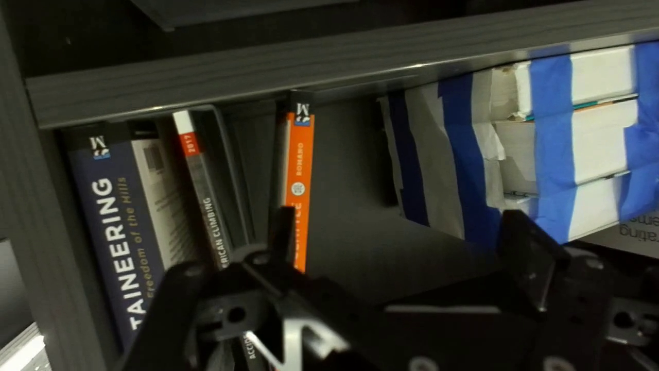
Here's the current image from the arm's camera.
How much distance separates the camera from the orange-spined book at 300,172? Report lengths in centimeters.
22.1 cm

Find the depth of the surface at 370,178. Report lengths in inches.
23.5 in

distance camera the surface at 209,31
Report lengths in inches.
21.1 in

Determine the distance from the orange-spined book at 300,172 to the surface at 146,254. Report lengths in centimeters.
10.2 cm

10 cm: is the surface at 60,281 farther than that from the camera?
yes

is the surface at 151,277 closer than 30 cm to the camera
yes

